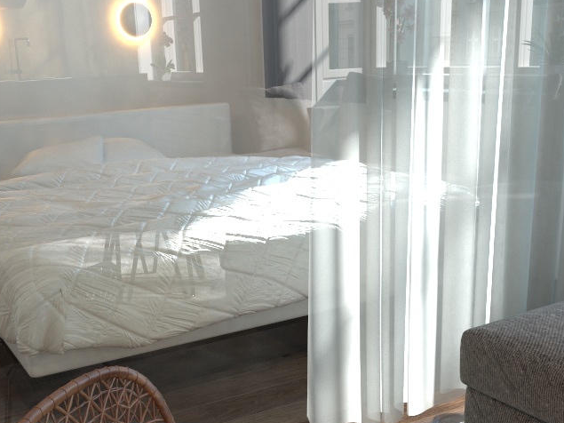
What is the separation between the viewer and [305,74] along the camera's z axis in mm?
1827

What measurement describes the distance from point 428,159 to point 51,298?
102 centimetres

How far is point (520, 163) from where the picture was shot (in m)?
2.23

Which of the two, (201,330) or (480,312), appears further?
(480,312)

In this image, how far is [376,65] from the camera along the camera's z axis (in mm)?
1925

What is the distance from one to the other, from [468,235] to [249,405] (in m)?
0.77

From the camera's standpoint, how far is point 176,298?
1.74 metres

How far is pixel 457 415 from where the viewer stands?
2.28m

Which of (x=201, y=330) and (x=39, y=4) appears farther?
(x=201, y=330)

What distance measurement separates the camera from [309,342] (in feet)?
6.42

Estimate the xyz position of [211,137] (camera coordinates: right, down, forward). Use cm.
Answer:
(-15, -16, 173)

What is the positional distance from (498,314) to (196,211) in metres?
1.03

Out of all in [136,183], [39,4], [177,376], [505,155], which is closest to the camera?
[39,4]

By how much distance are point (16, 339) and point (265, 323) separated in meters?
0.59

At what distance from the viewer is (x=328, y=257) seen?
1.94m

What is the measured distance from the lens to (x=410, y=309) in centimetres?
211

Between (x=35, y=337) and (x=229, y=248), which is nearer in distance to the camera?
(x=35, y=337)

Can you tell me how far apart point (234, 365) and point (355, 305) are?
1.19 feet

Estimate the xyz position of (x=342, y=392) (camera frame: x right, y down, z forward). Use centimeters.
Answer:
(16, 47, 204)

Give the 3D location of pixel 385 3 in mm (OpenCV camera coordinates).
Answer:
(238, -482, 1910)

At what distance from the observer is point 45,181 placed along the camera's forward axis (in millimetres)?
1551

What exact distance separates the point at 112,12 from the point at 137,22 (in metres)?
0.05

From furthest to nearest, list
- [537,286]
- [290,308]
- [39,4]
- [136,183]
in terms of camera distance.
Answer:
[537,286], [290,308], [136,183], [39,4]
